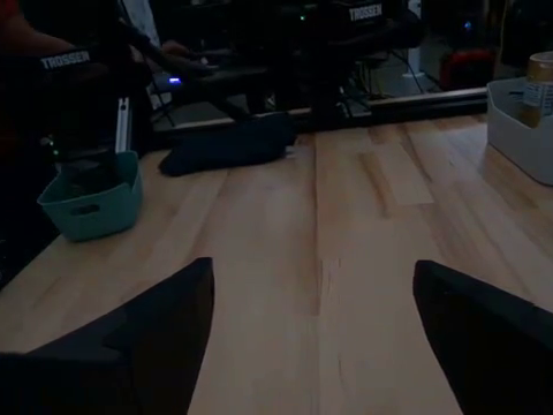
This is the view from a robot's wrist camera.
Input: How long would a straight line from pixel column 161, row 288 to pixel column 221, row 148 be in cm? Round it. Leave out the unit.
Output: 58
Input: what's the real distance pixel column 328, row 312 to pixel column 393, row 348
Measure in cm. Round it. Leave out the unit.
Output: 6
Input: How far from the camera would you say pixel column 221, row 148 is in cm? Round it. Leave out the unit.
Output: 65
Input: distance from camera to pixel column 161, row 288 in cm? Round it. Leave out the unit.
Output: 9
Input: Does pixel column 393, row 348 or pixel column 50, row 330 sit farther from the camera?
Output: pixel column 50, row 330
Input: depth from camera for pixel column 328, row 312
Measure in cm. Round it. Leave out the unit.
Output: 30
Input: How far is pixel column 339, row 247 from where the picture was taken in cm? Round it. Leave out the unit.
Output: 37
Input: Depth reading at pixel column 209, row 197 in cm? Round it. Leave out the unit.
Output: 52
